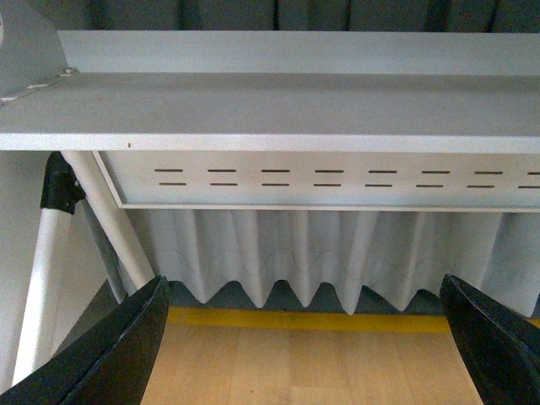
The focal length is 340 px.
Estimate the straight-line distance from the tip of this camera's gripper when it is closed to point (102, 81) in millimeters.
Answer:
495

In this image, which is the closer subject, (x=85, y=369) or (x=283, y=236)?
(x=85, y=369)

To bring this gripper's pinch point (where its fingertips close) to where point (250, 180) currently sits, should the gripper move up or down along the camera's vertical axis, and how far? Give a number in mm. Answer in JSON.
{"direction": "up", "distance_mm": 64}

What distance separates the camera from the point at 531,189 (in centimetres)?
54.2

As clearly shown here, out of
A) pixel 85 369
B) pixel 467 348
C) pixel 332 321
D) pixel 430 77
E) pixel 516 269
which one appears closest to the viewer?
pixel 85 369

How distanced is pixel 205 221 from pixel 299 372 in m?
0.366

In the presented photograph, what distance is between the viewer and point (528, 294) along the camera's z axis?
2.041 ft

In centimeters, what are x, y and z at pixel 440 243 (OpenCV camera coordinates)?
(36.1, 7.6, 70.9)

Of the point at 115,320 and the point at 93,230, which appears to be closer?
the point at 115,320

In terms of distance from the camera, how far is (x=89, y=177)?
492mm

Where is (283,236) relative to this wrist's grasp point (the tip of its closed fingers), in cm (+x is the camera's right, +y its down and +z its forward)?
(2.0, 4.2, 62.8)

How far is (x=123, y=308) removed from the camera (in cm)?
8.2

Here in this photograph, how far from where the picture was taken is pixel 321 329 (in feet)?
2.505

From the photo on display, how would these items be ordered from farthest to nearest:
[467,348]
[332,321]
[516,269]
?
[332,321], [516,269], [467,348]

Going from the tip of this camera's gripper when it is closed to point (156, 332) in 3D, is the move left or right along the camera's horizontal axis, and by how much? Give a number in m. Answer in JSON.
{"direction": "left", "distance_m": 0.039}

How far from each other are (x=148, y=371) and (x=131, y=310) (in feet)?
0.061

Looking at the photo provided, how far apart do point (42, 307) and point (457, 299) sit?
51.8 centimetres

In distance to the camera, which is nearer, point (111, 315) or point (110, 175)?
point (111, 315)

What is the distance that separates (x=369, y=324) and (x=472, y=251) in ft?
0.894

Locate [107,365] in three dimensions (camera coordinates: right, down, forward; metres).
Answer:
(-0.033, 0.033, 0.069)

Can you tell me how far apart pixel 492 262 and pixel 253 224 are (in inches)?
18.87

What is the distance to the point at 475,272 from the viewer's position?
65.9cm

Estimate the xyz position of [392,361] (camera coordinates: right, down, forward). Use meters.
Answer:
(0.254, 0.319, 0.691)

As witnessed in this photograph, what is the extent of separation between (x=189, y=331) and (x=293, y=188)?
43.7 centimetres

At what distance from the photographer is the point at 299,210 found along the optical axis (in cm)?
65.9

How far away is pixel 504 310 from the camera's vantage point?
79 mm

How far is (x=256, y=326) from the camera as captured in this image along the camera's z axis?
2.539ft
